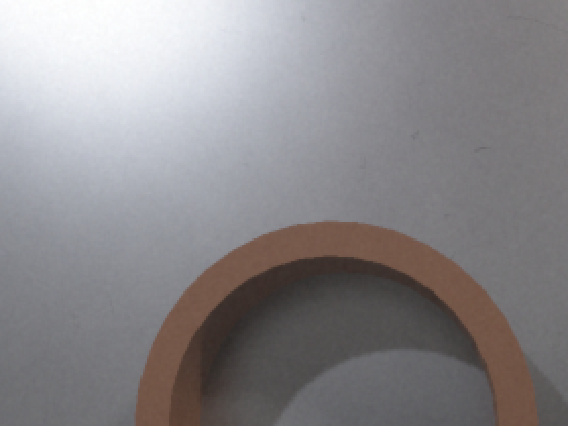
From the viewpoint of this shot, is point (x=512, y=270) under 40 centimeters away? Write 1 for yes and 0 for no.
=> 1
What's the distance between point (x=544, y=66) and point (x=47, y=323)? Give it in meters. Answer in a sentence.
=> The real-world distance between point (x=544, y=66) and point (x=47, y=323) is approximately 0.154 meters.
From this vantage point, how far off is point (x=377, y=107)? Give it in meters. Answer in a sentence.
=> Point (x=377, y=107) lies at roughly 0.228 meters from the camera.
